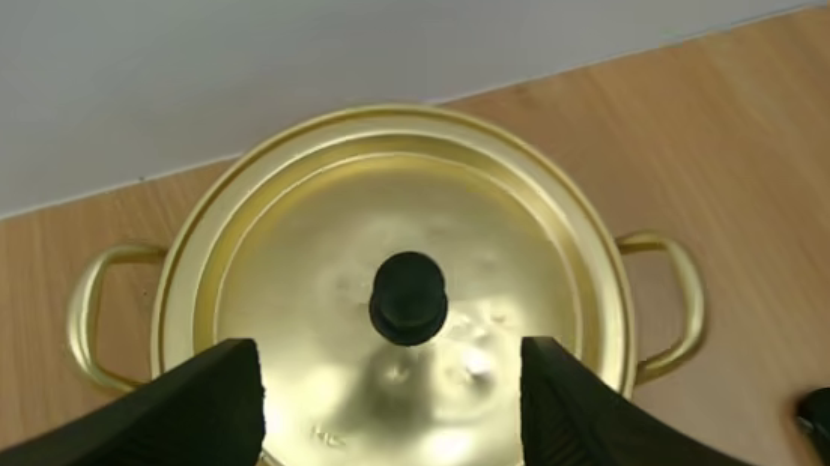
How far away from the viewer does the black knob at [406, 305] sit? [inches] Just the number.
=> 7.1
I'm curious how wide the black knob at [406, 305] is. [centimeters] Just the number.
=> 2.3
